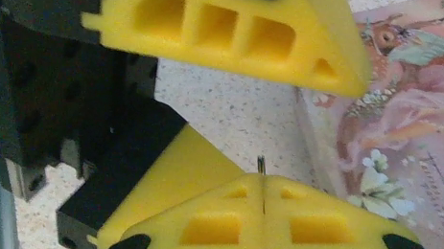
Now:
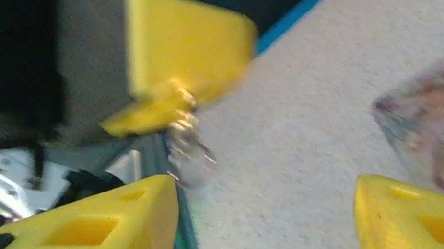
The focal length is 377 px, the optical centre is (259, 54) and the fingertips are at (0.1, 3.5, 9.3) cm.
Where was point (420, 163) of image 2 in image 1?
[326, 121]
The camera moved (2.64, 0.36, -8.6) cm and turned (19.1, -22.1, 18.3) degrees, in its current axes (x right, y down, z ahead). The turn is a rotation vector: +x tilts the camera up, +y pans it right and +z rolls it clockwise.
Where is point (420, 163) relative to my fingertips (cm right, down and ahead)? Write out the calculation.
Same point in image 1: (326, 121)
Lens distortion: small
Without the rotation = (326, 121) rotated by (-19.1, 22.1, -18.3) degrees = (566, 229)
Disparity in x = 566 − 420 = 146 px
Pixels from centre = 566 − 259 = 307 px
Depth = (focal length × move right − pixels from centre × move ahead) ÷ disparity = (377 × 2.64 − 307 × (-8.6)) ÷ 146 = (995.28 − (-2640.2)) ÷ 146 = 3635.48 ÷ 146 = 24.9 cm
Right of the camera = (x − centre x) × depth ÷ focal length = (420 − 259) × 24.9 ÷ 377 = 10.6 cm
Down from the camera = (y − centre y) × depth ÷ focal length = (163 − 54) × 24.9 ÷ 377 = 7.2 cm
From the fingertips = (right, down, depth) − fingertips = (10.6, 7.2, 24.9) − (0.1, 3.5, 9.3) = (10.5, 3.7, 15.6) cm
Between the fingers? no
